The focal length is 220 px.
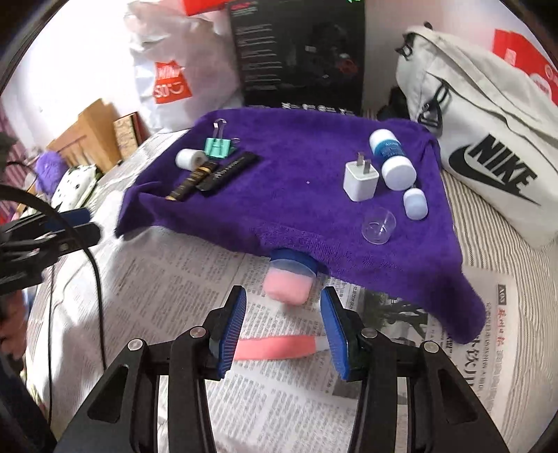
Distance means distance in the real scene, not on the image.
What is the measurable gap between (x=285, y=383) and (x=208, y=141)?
292 millimetres

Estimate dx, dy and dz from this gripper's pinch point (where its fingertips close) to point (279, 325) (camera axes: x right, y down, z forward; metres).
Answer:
(-0.005, 0.026, 0.014)

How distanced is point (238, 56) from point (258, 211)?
28.8 centimetres

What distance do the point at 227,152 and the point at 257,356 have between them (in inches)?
9.33

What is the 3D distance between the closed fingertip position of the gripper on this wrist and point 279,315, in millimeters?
27

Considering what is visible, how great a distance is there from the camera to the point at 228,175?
225 millimetres

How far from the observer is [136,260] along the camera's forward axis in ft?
0.615

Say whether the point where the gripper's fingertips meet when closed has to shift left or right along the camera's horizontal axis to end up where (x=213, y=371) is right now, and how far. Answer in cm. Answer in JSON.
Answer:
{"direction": "left", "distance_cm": 2.6}

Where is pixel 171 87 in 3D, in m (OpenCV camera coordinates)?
(-0.186, -0.247, 0.251)

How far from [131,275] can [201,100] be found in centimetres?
30.1

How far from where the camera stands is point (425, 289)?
0.121 meters

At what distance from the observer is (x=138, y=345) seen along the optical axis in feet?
0.202

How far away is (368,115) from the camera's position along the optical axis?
0.325 m

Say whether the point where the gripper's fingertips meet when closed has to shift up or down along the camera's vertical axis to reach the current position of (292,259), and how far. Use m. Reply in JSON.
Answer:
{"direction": "up", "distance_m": 0.022}

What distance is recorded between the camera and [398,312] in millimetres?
137

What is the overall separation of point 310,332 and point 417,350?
8.4 centimetres

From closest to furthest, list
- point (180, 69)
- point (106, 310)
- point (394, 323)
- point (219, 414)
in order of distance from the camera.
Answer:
point (219, 414)
point (394, 323)
point (106, 310)
point (180, 69)

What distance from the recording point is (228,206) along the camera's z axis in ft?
0.686

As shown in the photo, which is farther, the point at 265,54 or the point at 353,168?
the point at 265,54

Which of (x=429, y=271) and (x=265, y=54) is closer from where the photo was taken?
(x=429, y=271)

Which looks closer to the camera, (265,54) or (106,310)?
(106,310)

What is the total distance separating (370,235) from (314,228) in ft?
0.163

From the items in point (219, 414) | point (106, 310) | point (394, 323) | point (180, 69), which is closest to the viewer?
point (219, 414)

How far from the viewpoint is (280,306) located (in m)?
0.151

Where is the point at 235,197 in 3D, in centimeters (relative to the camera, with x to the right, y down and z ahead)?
(-5.1, -4.2, 21.5)

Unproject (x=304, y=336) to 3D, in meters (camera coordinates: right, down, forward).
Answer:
(0.013, 0.065, 0.129)

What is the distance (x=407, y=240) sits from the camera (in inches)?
6.57
